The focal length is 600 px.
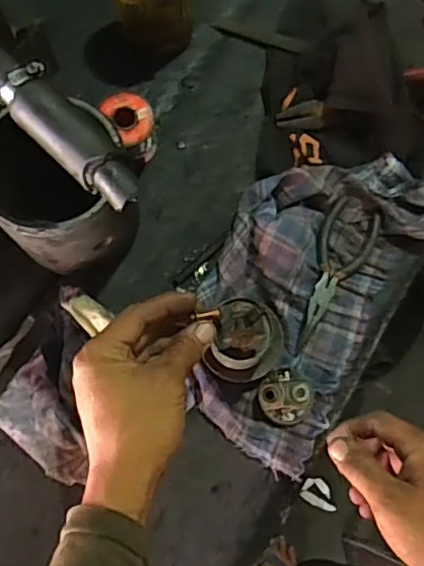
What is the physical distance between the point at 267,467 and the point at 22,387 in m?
0.221

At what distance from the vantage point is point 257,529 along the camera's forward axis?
1.684ft

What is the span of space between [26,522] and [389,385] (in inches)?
42.59

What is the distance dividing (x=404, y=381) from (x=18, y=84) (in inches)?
51.13

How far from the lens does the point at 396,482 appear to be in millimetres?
416

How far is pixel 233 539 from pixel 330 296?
22.3 cm

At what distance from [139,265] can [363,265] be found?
0.700 feet

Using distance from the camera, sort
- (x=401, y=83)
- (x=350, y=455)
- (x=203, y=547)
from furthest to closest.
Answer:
(x=401, y=83) > (x=203, y=547) > (x=350, y=455)

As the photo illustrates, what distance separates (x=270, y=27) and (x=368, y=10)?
11.1 cm

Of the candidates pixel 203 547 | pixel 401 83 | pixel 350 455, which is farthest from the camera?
pixel 401 83

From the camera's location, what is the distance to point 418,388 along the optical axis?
1442 millimetres

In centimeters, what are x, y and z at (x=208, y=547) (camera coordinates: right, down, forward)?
(-0.2, 21.8, 50.9)

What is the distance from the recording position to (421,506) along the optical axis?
0.401 meters

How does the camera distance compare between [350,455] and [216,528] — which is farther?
[216,528]

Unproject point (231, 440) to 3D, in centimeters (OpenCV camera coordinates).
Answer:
(1.8, 13.4, 52.2)

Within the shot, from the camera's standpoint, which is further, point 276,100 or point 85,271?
point 276,100

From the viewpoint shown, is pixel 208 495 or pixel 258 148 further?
pixel 258 148

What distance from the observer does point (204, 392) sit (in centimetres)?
53.0

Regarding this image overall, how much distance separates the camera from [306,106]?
582mm

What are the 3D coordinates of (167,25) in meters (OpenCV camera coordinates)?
(-0.042, -0.248, 0.572)

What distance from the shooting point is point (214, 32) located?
0.637 m

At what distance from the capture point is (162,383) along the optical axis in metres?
0.406

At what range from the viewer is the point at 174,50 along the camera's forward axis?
597 millimetres
